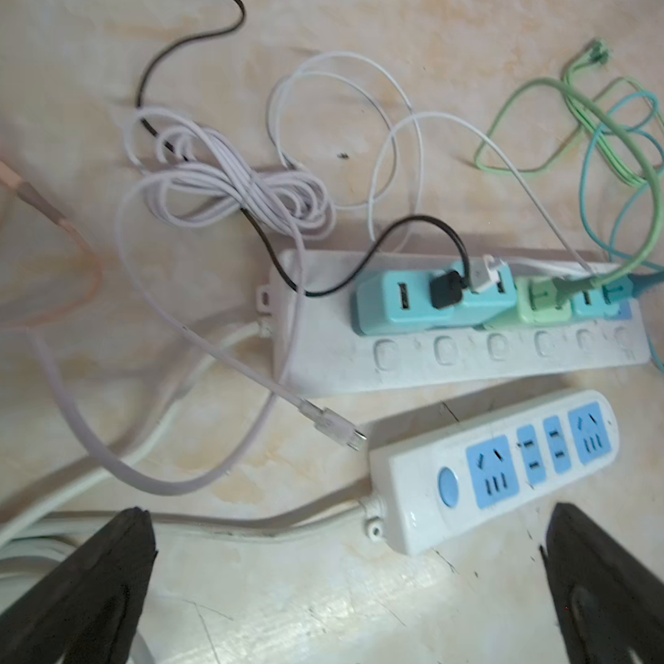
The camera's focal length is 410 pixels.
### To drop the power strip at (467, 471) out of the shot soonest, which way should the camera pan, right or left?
left

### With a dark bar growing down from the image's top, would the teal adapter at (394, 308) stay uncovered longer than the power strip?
no

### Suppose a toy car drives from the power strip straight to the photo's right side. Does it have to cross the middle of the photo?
no

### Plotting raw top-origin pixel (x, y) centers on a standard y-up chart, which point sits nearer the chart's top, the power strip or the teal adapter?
the power strip

